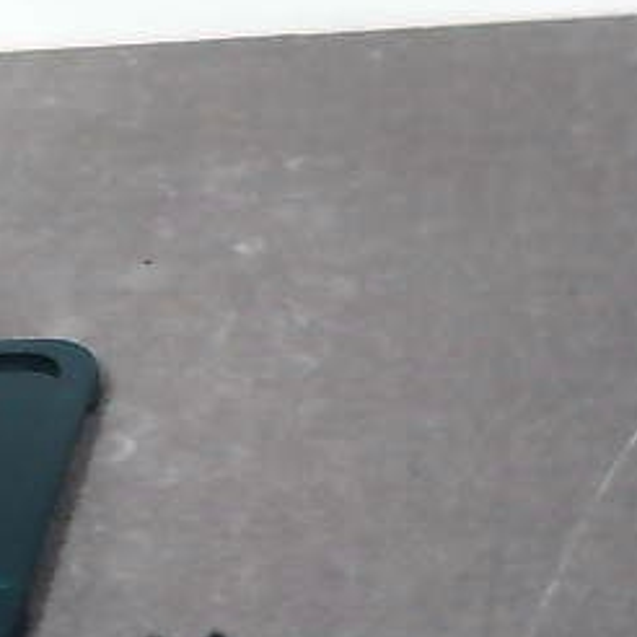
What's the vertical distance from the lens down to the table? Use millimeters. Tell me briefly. It's 208 mm up.
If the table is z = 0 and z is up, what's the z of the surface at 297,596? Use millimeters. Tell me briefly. Its height is 0 mm.
